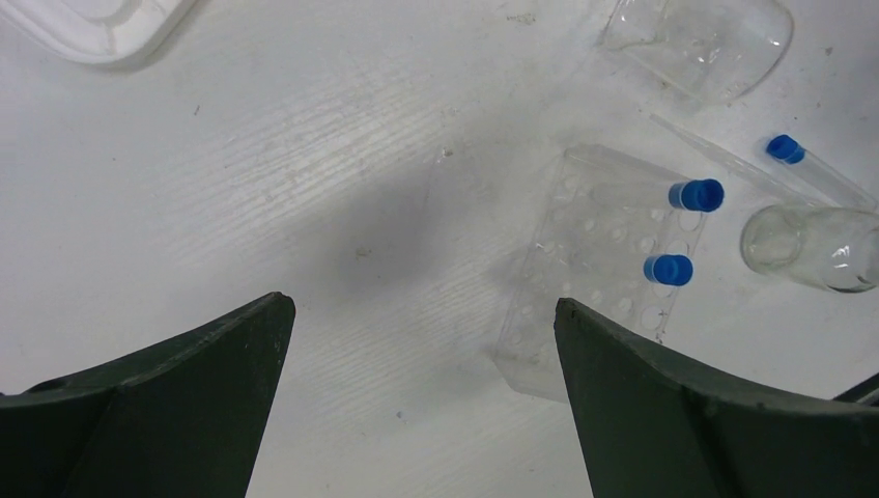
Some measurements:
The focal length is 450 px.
Operator: Robot, is the white lid under 10 cm from your finger tips? (Y/N)
Robot: N
